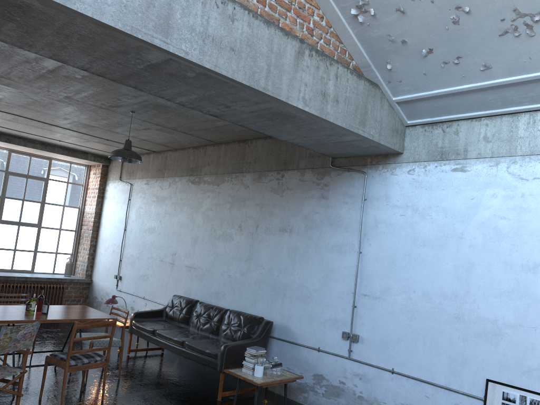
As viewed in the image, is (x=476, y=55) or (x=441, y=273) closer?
(x=476, y=55)

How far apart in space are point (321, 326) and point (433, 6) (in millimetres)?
4133

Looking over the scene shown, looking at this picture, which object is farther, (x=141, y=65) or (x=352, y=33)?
(x=352, y=33)

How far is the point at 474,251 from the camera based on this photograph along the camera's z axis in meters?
5.07

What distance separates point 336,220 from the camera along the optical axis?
6.47 metres

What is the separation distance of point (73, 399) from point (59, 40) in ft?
13.8

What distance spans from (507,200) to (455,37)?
1.77 meters

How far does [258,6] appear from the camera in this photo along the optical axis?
4274 millimetres

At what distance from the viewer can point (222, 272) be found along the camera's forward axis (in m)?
8.03

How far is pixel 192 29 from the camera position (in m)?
3.65

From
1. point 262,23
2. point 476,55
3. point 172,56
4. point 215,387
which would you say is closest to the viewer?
point 172,56

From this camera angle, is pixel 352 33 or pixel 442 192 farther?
pixel 442 192

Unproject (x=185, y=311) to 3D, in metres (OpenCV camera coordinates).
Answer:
(-1.43, 1.85, 7.94)

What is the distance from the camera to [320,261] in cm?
655

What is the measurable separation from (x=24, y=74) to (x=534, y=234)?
621 centimetres

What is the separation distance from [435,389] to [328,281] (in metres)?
1.89

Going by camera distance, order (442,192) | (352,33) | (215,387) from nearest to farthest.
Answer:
1. (352,33)
2. (442,192)
3. (215,387)

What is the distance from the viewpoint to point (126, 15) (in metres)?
3.26

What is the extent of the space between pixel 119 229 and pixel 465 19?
28.8ft

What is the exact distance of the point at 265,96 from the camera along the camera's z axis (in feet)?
14.0

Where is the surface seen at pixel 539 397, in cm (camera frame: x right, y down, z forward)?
(255, 185, 442)

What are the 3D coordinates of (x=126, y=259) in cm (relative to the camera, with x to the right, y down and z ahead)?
(-322, 127, 1048)

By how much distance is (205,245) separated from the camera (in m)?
8.49
